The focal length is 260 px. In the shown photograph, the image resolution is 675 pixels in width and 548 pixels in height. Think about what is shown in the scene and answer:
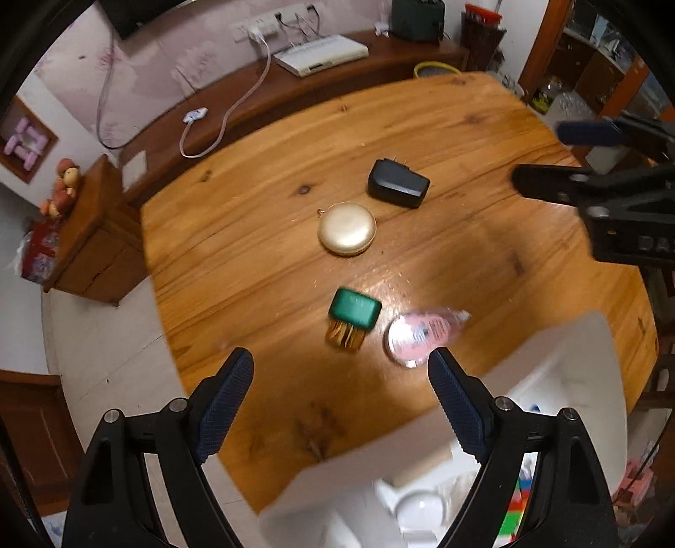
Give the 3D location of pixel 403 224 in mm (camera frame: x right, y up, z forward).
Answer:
(62, 55, 239)

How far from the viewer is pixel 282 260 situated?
237 mm

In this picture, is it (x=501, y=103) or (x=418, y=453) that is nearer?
(x=418, y=453)

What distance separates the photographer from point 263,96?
69.8cm

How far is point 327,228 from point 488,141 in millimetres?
252

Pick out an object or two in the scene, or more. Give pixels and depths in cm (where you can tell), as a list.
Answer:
- black plug adapter (398, 184): 22.6 cm
- round gold compact (347, 229): 22.3 cm
- white bin (561, 371)
- wooden table (464, 139): 26.4 cm
- green-capped gold bottle (352, 316): 18.5 cm
- pink oval case (422, 333): 19.6 cm

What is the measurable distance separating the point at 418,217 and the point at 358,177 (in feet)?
0.246

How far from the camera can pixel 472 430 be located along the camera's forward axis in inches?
2.56

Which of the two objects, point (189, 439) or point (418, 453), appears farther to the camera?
point (418, 453)

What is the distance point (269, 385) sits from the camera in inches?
8.24

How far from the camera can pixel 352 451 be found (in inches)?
7.41

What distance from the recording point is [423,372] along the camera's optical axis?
20.4 cm

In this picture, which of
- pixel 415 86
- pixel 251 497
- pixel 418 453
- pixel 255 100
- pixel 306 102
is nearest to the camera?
pixel 418 453

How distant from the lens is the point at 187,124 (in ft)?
2.284

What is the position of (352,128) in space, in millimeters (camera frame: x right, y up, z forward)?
(16, 186, 275)

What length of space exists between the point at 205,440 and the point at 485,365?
225 mm

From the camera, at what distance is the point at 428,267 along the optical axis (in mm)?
227

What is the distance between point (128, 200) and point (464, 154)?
1016 mm
